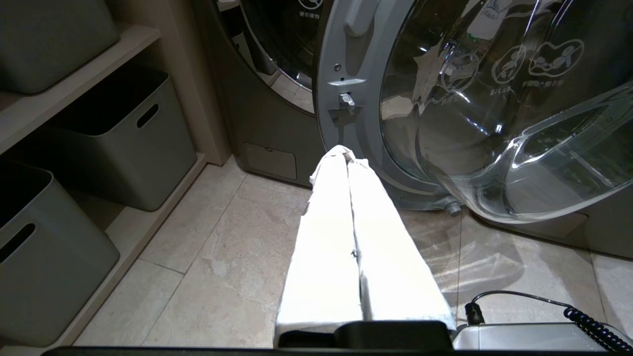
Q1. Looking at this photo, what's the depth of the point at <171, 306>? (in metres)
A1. 0.818 metres.

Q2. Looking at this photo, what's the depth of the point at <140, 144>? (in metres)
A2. 0.796 metres.

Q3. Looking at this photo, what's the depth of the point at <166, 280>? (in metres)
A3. 0.864 metres.

